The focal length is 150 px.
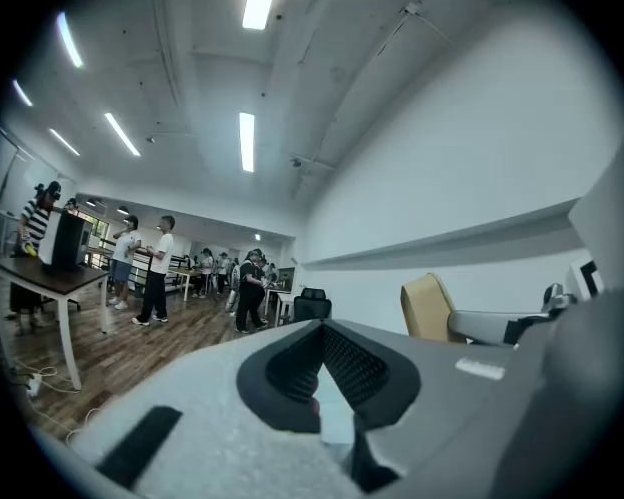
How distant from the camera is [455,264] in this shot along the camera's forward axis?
684 mm

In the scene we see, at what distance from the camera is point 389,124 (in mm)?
1211

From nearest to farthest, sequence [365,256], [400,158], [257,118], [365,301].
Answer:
[400,158] → [365,301] → [365,256] → [257,118]

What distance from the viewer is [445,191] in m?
0.663

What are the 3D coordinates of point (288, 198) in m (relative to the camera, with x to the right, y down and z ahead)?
(-0.619, -1.339, 3.824)

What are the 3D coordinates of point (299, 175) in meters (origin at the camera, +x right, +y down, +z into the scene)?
(-0.269, -1.567, 3.001)

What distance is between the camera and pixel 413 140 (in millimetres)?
908

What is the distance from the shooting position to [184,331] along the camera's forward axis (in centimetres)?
185.4

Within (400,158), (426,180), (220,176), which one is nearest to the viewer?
(426,180)

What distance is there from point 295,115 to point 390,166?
5.256ft

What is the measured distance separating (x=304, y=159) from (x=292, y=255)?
7.203 feet

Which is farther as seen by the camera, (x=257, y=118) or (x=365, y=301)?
(x=257, y=118)

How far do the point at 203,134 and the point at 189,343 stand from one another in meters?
3.609

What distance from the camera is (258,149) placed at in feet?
7.977

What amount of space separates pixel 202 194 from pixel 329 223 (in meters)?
3.297

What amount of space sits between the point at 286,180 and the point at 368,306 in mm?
3072

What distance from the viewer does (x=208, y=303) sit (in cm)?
365.1

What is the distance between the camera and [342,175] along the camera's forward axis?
2.156 m

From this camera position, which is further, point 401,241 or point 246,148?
point 246,148

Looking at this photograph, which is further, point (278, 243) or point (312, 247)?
point (278, 243)

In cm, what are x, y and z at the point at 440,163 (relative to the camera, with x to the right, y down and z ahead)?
(80.3, -54.3, 69.3)

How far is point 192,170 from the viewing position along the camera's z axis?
309.5 centimetres

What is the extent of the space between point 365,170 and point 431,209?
3.458 ft
